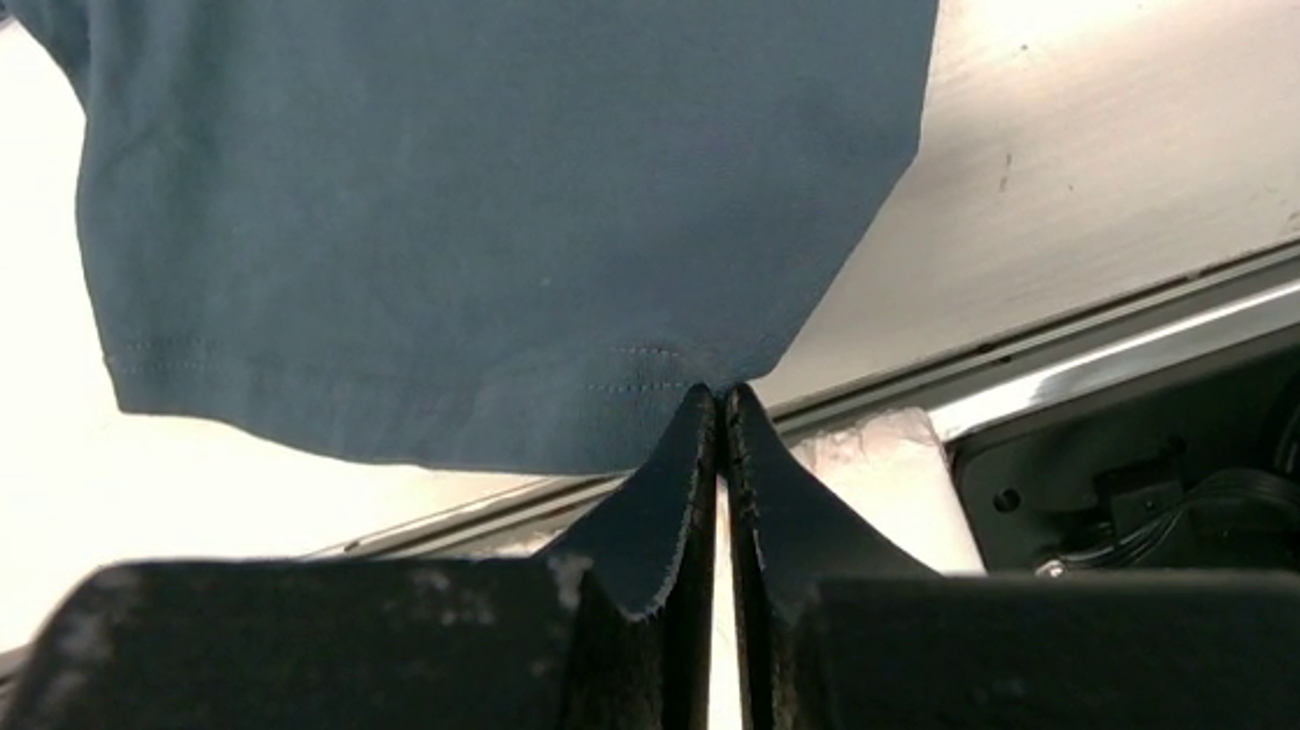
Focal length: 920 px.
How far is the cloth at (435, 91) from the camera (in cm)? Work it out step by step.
Real size ≈ 19.8 cm
Opposite edges: (77, 91), (922, 91)
Size in pixels = 922 − 77 = 845 px
Distance from the camera = focal length × real size / size in pixels = 920 × 19.8 / 845 = 21.6 cm
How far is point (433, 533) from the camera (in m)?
0.24
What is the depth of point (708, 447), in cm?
12.3
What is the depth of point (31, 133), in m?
0.22
